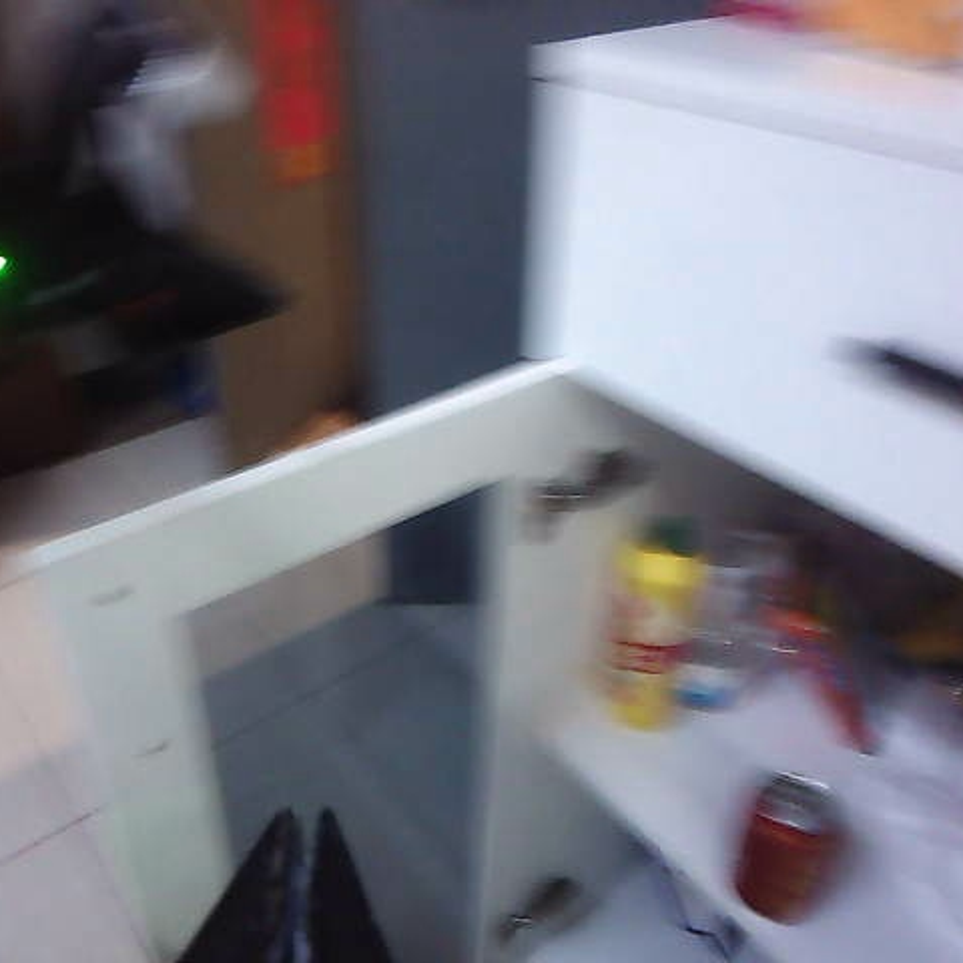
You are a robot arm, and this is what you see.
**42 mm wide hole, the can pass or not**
no

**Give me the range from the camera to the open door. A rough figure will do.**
around 551 mm

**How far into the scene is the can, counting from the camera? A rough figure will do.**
around 673 mm

